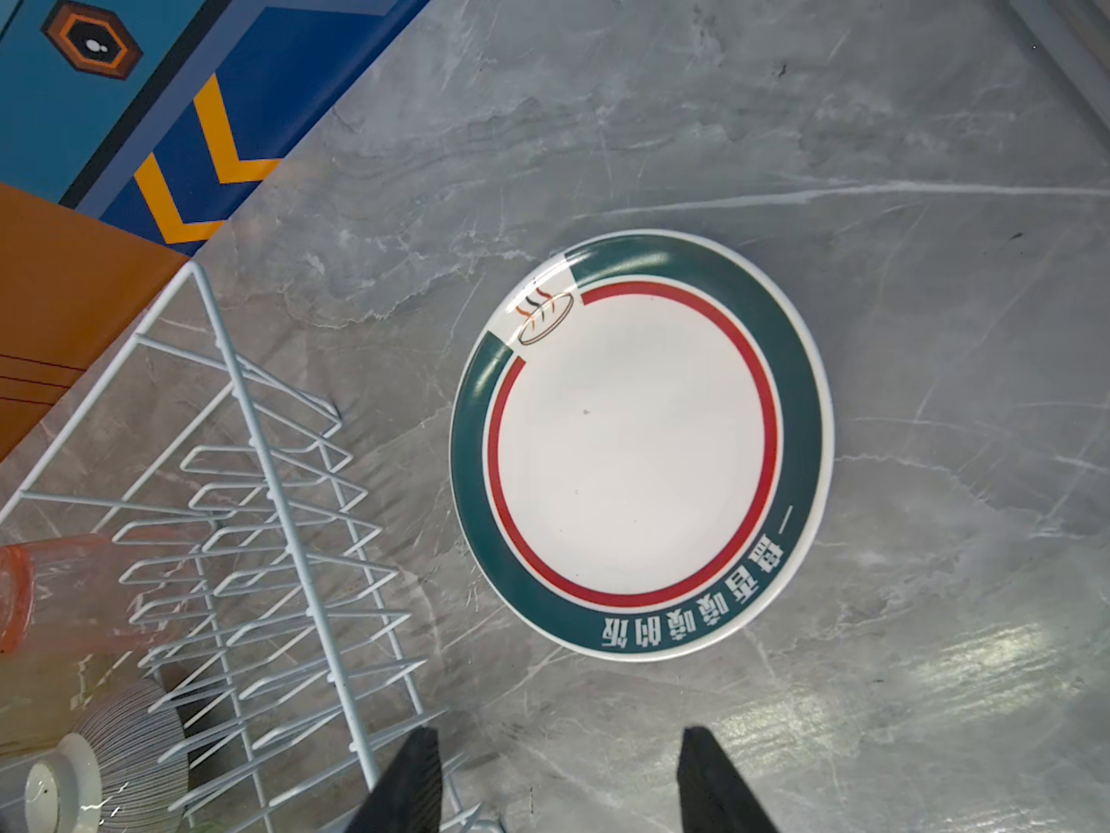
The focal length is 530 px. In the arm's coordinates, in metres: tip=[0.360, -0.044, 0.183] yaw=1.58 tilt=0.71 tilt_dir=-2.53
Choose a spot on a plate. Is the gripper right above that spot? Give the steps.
Plate: at (641, 418)
Going straight down, the gripper lands at: (711, 615)
Gap right in the image ≈ -0.032 m
Gap up in the image ≈ 0.081 m
Image right, in the arm's axes = (cos(yaw), sin(yaw)) = (cos(1.58), sin(1.58)) = (-0.009, 1.000)
Image up, in the arm's axes = (-sin(yaw), cos(yaw)) = (-1.000, -0.009)
Move = gap right × image right + gap up × image up = -0.032 × (-0.009, 1.000) + 0.081 × (-1.000, -0.009) = (-0.081, -0.033) m
New position = tip + move = (0.360, -0.044) + (-0.081, -0.033) = (0.279, -0.077) m
Distance to move = √((-0.081)² + (-0.033)²) = 0.087 m
Lined up (within 0.02 m)? 0.087 ≥ 0.02, so no
